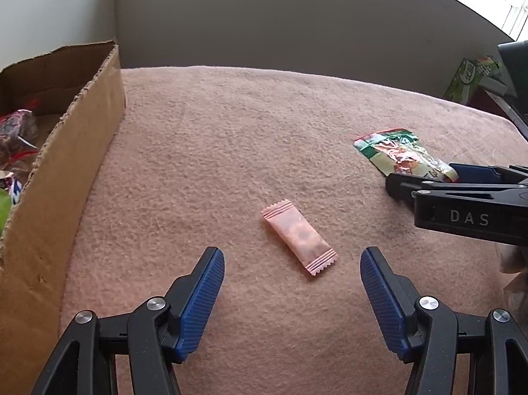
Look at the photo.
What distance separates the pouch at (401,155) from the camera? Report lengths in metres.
~0.212 m

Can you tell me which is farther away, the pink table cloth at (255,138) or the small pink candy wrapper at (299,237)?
the pink table cloth

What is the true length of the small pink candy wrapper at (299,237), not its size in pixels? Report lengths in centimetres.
~4.9 cm

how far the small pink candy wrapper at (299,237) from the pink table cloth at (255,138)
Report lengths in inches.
~3.5 in

